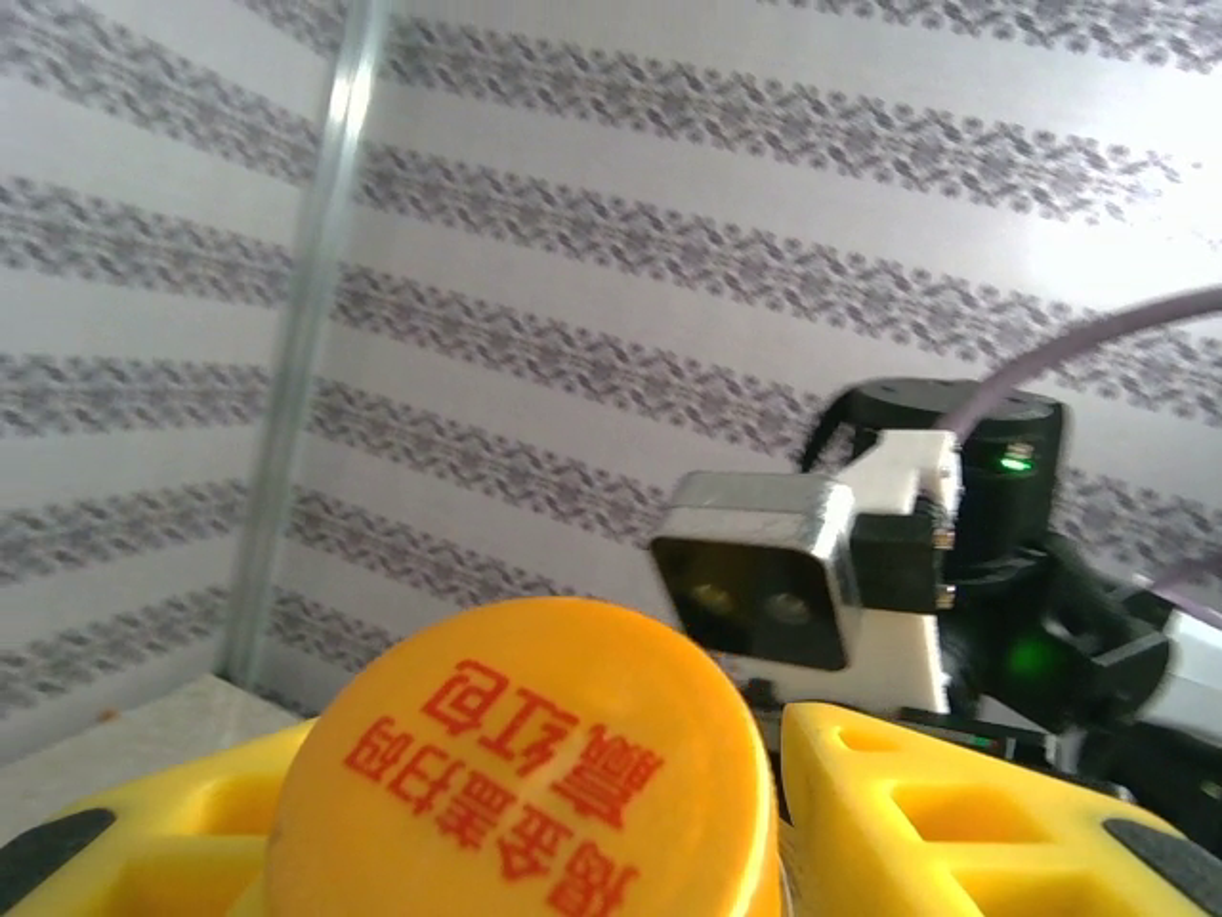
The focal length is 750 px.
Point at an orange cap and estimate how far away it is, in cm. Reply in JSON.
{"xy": [545, 755], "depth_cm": 6.0}
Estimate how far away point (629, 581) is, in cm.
78.8
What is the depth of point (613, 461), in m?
0.78
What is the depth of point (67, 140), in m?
0.57
